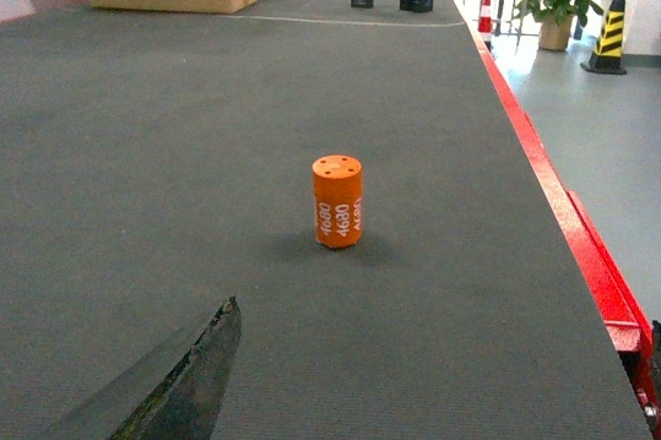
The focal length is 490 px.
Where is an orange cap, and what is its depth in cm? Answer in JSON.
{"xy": [337, 202], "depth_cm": 44.2}
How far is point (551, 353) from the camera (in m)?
0.364
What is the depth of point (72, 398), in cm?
31.3
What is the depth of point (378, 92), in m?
0.905
